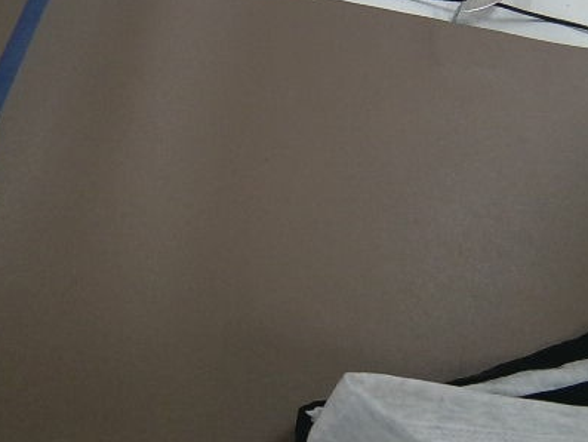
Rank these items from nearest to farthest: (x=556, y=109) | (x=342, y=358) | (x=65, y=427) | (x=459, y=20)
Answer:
1. (x=65, y=427)
2. (x=342, y=358)
3. (x=556, y=109)
4. (x=459, y=20)

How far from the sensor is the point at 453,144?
328mm

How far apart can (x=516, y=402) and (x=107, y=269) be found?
0.160 m

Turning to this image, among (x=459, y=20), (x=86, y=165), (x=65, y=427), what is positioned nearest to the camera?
(x=65, y=427)

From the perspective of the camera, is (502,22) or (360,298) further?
(502,22)

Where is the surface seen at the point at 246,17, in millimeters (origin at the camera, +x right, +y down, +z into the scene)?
(-24, -104, 350)

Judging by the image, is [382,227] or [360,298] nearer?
[360,298]

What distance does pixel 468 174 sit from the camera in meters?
0.320

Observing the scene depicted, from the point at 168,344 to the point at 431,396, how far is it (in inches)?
3.77

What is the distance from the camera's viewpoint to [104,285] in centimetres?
25.9

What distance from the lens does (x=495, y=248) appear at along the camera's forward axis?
300 millimetres

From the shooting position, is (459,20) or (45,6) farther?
(459,20)

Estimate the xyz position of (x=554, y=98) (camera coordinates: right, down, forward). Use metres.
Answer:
(0.136, -0.064, 0.358)

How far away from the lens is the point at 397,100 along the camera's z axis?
1.108 ft

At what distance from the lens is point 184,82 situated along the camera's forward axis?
0.319 m

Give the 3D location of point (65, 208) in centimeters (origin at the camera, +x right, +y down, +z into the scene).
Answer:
(-9.1, -0.5, 27.3)

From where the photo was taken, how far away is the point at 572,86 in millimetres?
365

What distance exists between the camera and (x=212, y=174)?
11.60 inches

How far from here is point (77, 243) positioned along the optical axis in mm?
266

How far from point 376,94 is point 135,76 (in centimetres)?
11.6

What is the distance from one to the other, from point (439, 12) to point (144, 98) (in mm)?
319

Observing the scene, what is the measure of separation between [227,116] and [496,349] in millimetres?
153

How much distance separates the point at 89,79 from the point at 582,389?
245mm
